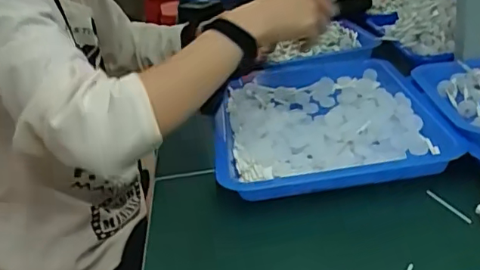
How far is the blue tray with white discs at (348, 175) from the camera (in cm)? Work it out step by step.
Edge pixels: (216, 180), (466, 142)
True size ≈ 32.5 cm
Size in pixels = √((466 - 216)² + (180 - 142)²) = 253 px
Focal length ≈ 540 px
Distance from the camera = focal length · true size / size in pixels = 540 · 32.5 / 253 = 69.4 cm
